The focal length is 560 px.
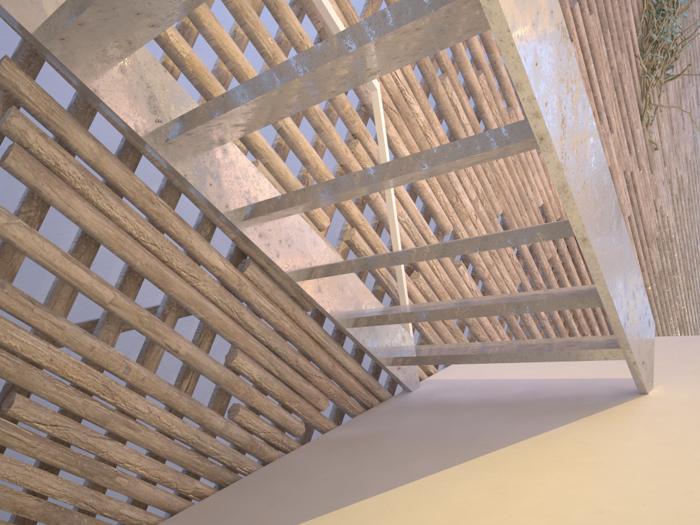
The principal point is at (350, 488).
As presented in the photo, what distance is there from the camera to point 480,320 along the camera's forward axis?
1669 mm

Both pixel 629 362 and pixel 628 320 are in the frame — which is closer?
pixel 628 320

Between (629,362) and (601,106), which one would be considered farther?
(601,106)

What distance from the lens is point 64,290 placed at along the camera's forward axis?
80 cm

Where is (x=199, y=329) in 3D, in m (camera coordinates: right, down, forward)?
(-0.27, -0.28, 1.00)

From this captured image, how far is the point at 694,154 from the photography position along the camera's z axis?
12.1 ft

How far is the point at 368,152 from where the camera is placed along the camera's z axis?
1.21 metres

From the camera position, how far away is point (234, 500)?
3.01ft

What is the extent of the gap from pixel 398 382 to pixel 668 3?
2823 millimetres

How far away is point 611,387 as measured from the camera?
1101 millimetres

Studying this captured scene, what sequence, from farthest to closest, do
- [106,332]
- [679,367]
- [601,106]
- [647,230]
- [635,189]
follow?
[647,230], [635,189], [601,106], [679,367], [106,332]

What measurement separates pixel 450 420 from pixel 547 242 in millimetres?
1270

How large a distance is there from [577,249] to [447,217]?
1.00 m

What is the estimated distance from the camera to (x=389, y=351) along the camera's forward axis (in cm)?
127

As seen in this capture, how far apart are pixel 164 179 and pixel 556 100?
2.06ft

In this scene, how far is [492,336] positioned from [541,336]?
16.0 inches

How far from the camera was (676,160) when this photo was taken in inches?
131

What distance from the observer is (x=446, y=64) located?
138 cm

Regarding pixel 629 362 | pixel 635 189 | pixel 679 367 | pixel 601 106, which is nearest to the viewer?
pixel 629 362

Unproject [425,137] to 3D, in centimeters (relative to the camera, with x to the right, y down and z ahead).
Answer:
(18, -85, 136)

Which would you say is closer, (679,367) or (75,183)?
(75,183)

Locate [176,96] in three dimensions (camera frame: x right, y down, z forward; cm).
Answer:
(-25, -56, 81)

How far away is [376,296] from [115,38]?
2.50 feet
